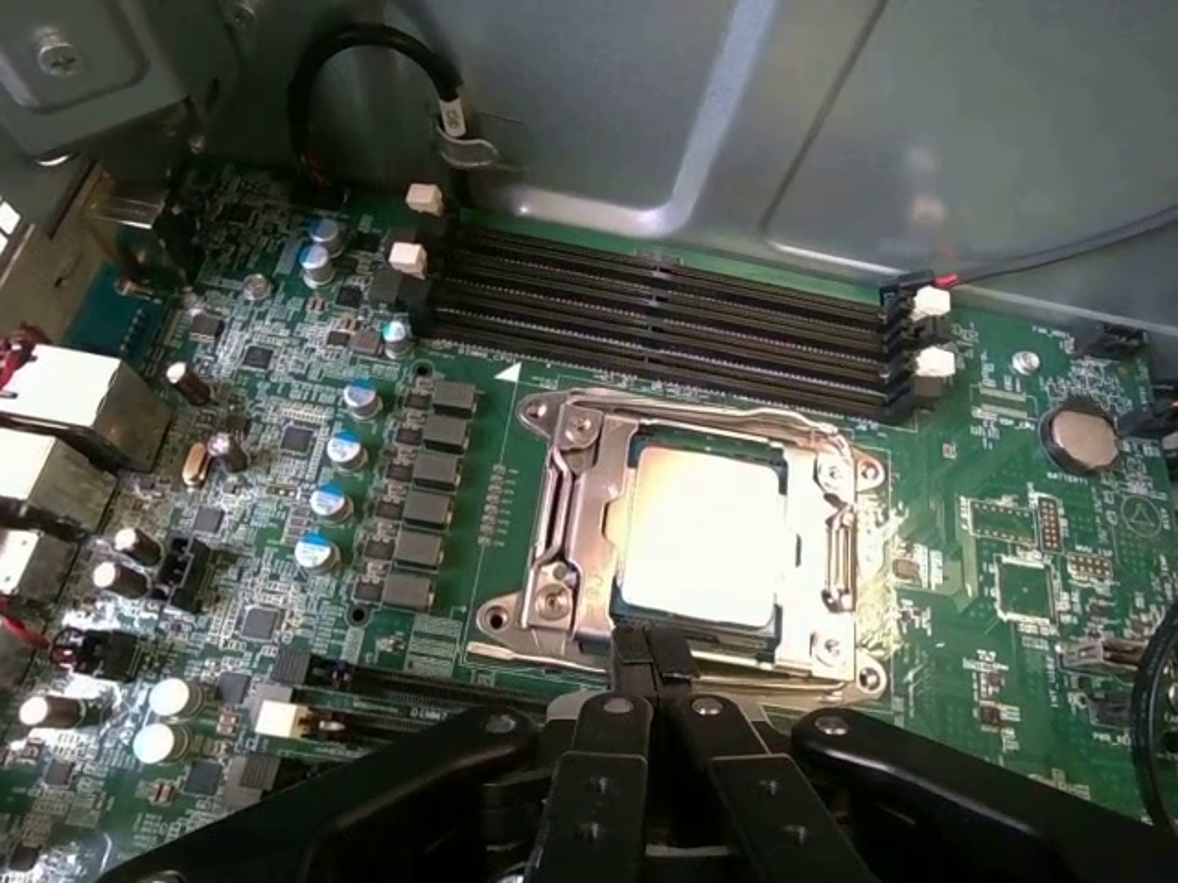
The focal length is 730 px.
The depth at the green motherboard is 19.9 centimetres.
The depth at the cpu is 18.1 centimetres.
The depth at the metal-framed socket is 17.7 centimetres.
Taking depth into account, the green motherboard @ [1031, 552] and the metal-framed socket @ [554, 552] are 13.3 centimetres apart.
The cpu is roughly 4.1 centimetres across.
